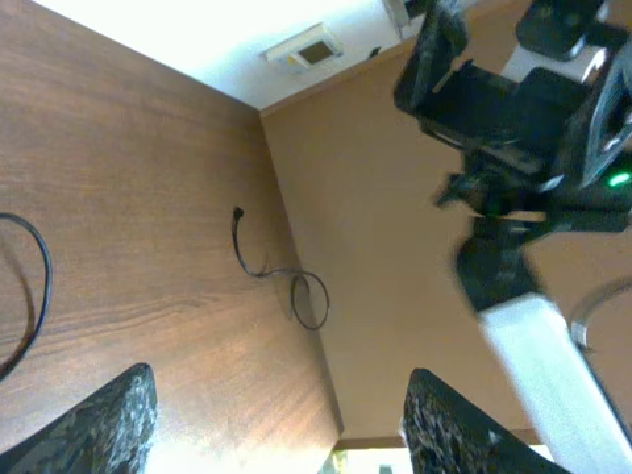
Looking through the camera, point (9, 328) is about 15.0 inches away.
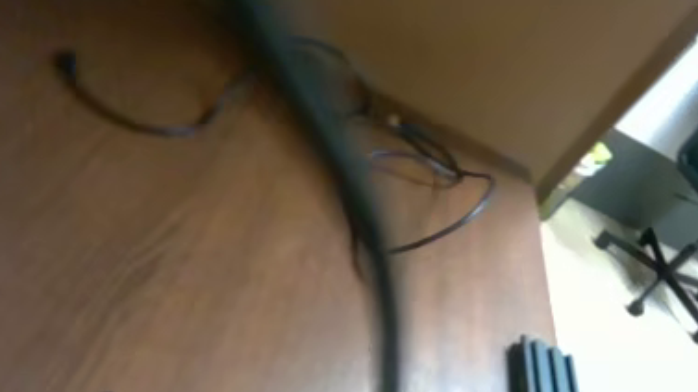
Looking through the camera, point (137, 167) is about 21.2 inches away.
